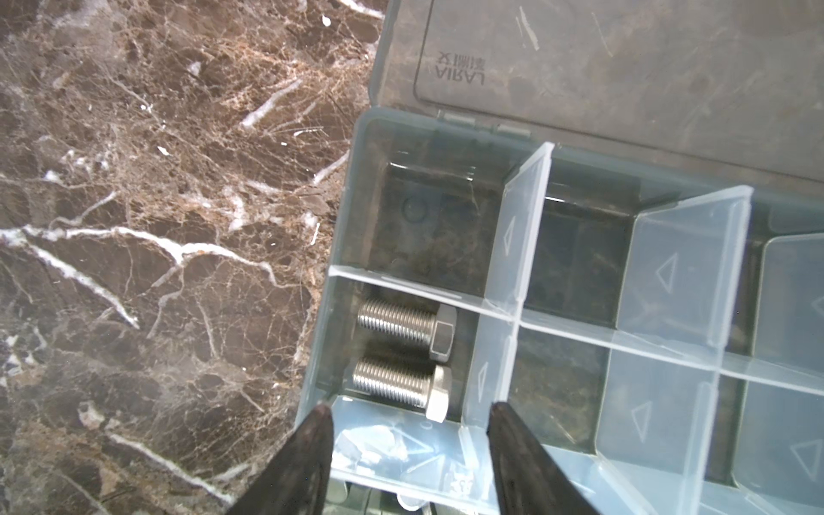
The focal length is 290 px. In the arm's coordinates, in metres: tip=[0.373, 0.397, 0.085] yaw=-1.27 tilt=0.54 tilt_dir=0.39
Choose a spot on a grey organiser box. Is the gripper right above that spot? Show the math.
Grey organiser box: at (622, 251)
Spot straight below the gripper: (417, 368)
Offset right in the picture ~ 0.112 m
Offset up in the picture ~ 0.058 m
Picture right, in the arm's axes = (cos(yaw), sin(yaw)) = (cos(-1.27), sin(-1.27)) = (0.296, -0.955)
Picture up, in the arm's axes = (-sin(yaw), cos(yaw)) = (0.955, 0.296)
Move = offset right * picture right + offset up * picture up = 0.112 * (0.296, -0.955) + 0.058 * (0.955, 0.296) = (0.089, -0.090) m
New position = tip + move = (0.373, 0.397) + (0.089, -0.090) = (0.462, 0.307) m
Length of the move = sqrt(0.089**2 + (-0.090)**2) = 0.127 m
Lined up (within 0.02 m)? 0.127 >= 0.02, so no
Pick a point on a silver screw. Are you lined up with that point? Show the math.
Silver screw: at (422, 390)
Spot straight below the gripper: (417, 368)
Offset right in the picture ~ 0.002 m
Offset up in the picture ~ -0.008 m
Picture right, in the arm's axes = (cos(yaw), sin(yaw)) = (cos(-1.27), sin(-1.27)) = (0.296, -0.955)
Picture up, in the arm's axes = (-sin(yaw), cos(yaw)) = (0.955, 0.296)
Move = offset right * picture right + offset up * picture up = 0.002 * (0.296, -0.955) + (-0.008) * (0.955, 0.296) = (-0.007, -0.004) m
New position = tip + move = (0.373, 0.397) + (-0.007, -0.004) = (0.366, 0.393) m
Length of the move = sqrt((-0.007)**2 + (-0.004)**2) = 0.008 m
Lined up (within 0.02 m)? 0.008 < 0.02, so yes
